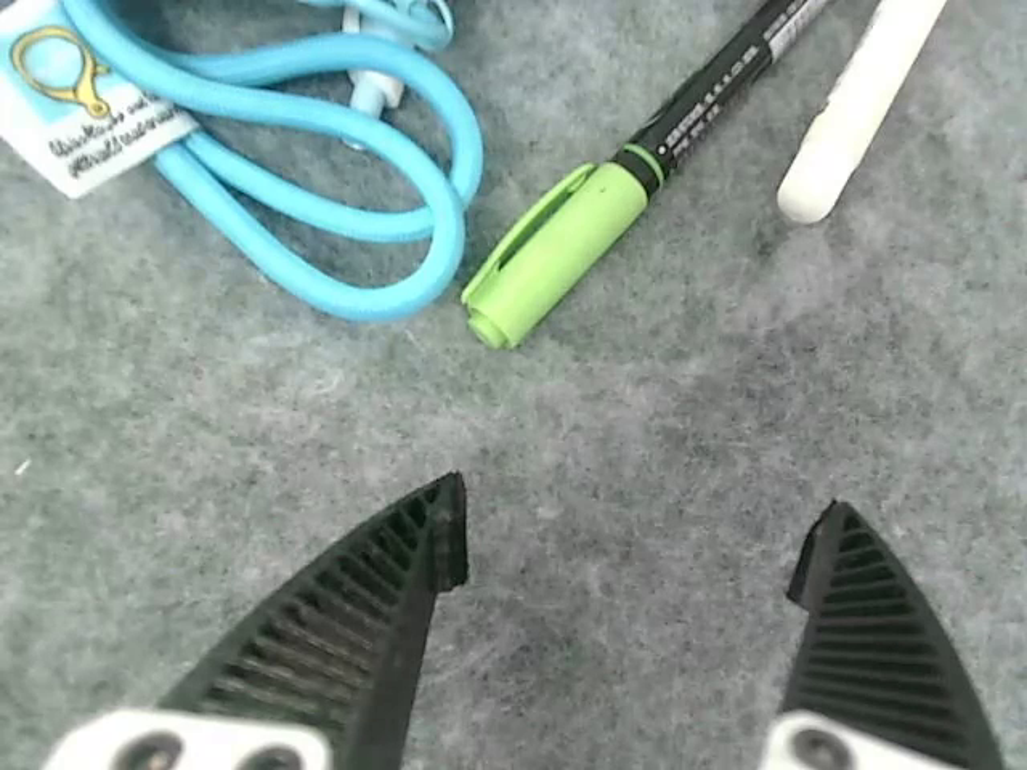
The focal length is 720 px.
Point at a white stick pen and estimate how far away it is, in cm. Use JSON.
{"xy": [859, 113], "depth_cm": 14.1}
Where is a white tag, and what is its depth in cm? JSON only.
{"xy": [81, 113], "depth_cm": 12.0}
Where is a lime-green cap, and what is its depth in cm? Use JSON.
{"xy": [562, 247], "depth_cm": 13.1}
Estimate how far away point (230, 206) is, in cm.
12.6
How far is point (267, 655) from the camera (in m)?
0.09
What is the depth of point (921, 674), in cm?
8.5
